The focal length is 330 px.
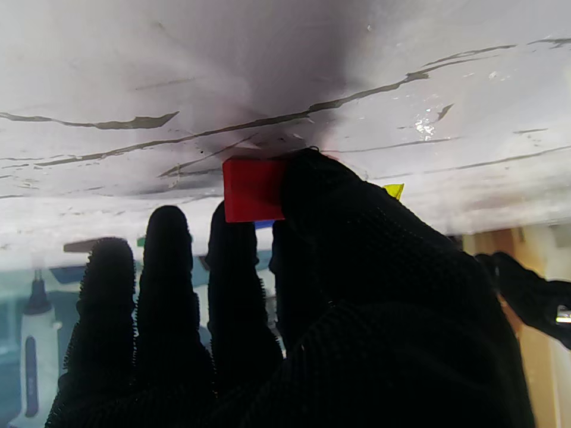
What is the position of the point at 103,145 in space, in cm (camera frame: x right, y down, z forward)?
(-4.7, -1.8, 8.1)

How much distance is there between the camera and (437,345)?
0.044 meters

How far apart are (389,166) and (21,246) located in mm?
252

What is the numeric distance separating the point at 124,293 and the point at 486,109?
0.400 ft

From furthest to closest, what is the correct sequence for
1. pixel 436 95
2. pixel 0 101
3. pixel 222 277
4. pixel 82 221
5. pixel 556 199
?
1. pixel 556 199
2. pixel 82 221
3. pixel 222 277
4. pixel 436 95
5. pixel 0 101

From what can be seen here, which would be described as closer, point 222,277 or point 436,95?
point 436,95

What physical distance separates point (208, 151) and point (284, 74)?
1.54 inches

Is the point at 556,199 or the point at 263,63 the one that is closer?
the point at 263,63

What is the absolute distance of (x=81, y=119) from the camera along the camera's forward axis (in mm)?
67

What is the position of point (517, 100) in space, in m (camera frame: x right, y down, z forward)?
(0.062, -0.031, 0.092)

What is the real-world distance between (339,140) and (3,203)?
126 millimetres

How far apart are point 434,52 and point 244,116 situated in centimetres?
4.1

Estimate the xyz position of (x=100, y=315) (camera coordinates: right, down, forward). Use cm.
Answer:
(-5.7, 3.2, 9.6)

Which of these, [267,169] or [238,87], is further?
[267,169]

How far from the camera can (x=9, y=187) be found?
0.100 meters

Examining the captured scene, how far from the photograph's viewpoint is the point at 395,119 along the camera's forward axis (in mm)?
92

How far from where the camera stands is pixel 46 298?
0.546 m

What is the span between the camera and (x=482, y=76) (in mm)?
75

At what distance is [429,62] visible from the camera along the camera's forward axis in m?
0.067

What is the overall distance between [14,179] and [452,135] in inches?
5.55

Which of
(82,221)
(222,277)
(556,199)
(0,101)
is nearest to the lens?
(0,101)

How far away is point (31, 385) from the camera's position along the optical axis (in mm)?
490

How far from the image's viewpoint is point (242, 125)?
82mm
